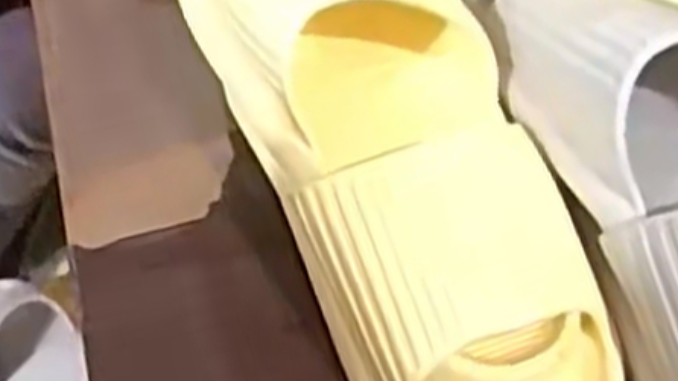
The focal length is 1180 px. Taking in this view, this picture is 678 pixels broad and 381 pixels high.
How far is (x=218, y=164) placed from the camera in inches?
20.18

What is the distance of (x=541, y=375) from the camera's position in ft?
1.399

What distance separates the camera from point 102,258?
0.483 metres

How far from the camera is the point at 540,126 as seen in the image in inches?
18.75

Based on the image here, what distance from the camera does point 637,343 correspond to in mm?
438

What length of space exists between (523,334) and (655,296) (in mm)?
52

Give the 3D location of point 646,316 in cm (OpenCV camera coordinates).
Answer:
(11.4, 4.7, 43.7)

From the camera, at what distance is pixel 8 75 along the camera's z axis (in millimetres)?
1114

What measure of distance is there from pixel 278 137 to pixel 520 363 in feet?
0.417

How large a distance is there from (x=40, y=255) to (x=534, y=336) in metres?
1.113

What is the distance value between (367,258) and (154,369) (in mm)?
96

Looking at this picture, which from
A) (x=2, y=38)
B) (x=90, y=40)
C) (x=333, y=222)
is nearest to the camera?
(x=333, y=222)

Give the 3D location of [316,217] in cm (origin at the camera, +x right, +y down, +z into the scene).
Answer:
(-0.8, 1.0, 44.1)

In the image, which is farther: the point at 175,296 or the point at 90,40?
the point at 90,40

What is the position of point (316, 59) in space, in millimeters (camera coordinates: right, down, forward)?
(-9, -56, 502)

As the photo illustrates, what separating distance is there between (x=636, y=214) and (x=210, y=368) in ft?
0.565

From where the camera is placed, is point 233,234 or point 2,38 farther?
point 2,38

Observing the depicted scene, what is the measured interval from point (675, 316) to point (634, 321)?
0.63 inches

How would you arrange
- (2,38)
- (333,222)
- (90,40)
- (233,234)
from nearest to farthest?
1. (333,222)
2. (233,234)
3. (90,40)
4. (2,38)

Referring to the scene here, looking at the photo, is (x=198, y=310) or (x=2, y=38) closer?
(x=198, y=310)

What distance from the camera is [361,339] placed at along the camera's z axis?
43.1 centimetres

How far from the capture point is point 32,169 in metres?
1.191

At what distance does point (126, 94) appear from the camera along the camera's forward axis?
22.08 inches
